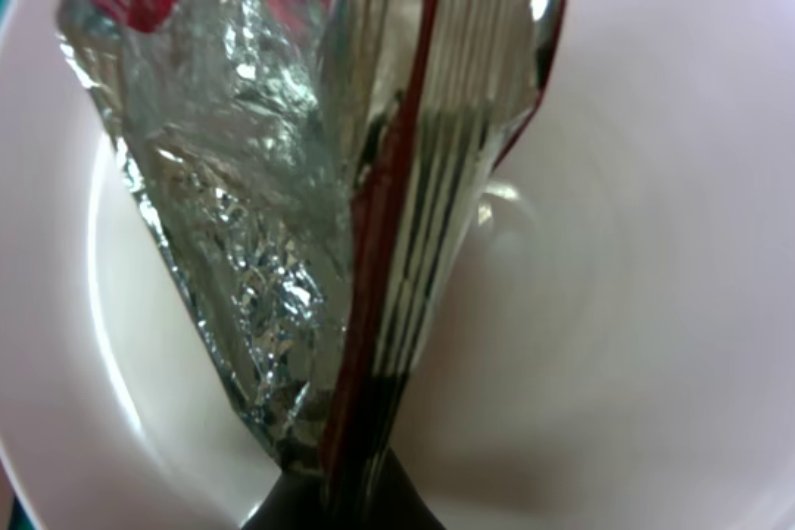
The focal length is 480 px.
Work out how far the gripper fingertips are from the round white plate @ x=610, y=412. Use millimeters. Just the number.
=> 54
